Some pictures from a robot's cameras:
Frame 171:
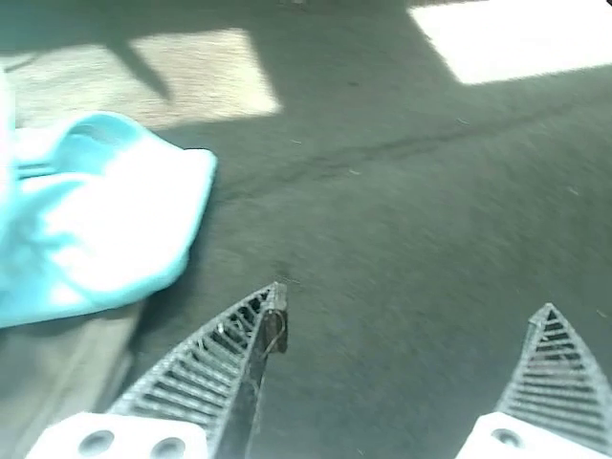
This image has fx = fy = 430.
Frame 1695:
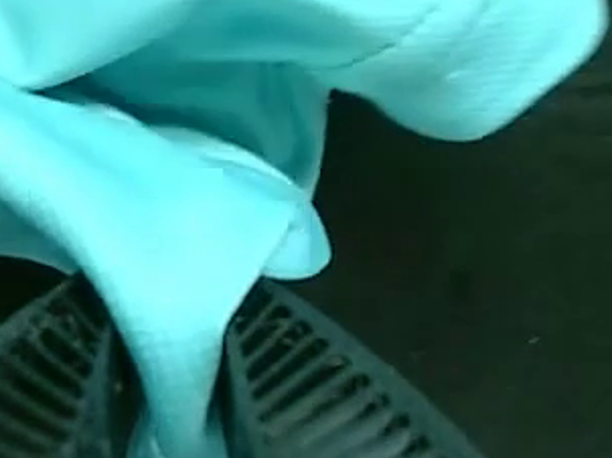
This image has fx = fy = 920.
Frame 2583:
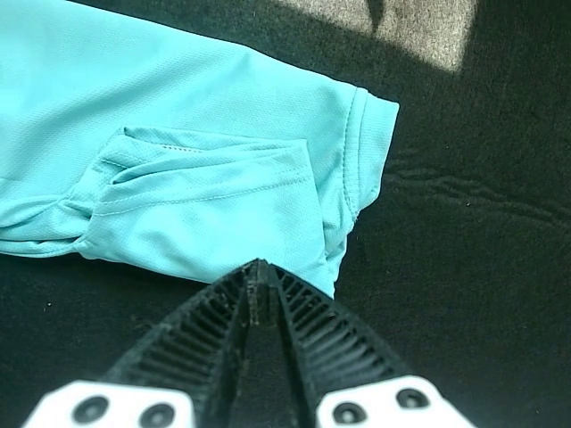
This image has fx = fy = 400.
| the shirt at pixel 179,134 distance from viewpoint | 23 centimetres |
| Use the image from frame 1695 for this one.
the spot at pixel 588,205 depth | 24 centimetres |
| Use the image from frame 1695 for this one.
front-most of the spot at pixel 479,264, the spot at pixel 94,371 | the spot at pixel 94,371 |
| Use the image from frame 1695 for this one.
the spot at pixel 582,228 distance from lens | 24 centimetres |
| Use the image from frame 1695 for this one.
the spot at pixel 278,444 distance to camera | 10 centimetres |
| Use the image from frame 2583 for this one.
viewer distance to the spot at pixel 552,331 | 28 centimetres |
